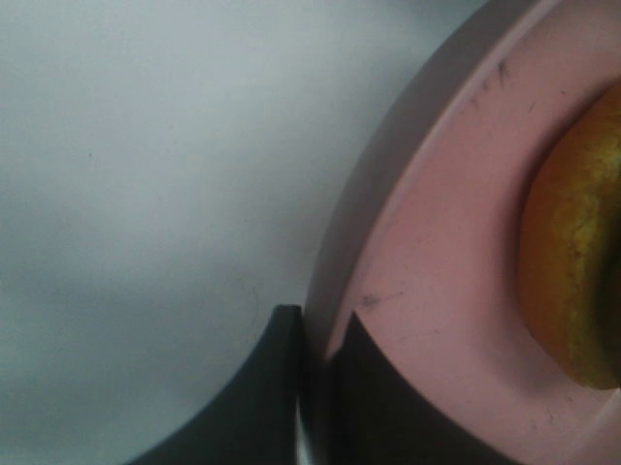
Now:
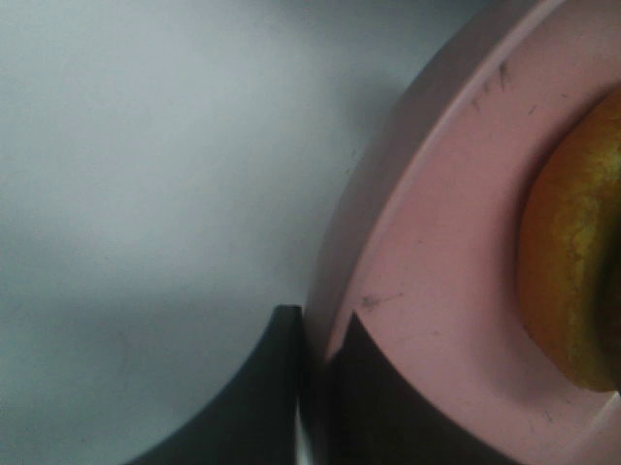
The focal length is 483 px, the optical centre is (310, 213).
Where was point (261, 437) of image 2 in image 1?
on the gripper
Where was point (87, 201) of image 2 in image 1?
[246, 167]
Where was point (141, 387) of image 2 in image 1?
hidden
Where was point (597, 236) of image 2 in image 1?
moved
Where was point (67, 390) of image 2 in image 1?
[220, 336]
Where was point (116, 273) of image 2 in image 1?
[264, 233]
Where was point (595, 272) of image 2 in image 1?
moved
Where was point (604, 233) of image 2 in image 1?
moved
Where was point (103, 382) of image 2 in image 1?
[247, 330]
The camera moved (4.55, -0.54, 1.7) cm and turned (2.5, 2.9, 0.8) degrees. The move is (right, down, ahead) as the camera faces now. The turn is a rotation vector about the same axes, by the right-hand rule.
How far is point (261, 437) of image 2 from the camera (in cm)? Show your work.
In image 1: it moves with the camera, so can't triangulate
Estimated depth ≈ 6.5 cm
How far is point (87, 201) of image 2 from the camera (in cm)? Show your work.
In image 1: (246, 167)
Lens distortion: small
Without the rotation = (246, 167) rotated by (-2.5, -2.9, -0.8) degrees = (221, 189)
Shift in x = 221 - 87 = 134 px
Pixels from centre = 221 - 310 = -89 px
Depth = (focal length × move right - pixels from centre × move ahead) / shift = (483 × 4.55 - (-89) × 1.7) / 134 = (2197.65 - (-151.3)) / 134 = 2348.95 / 134 = 17.5 cm
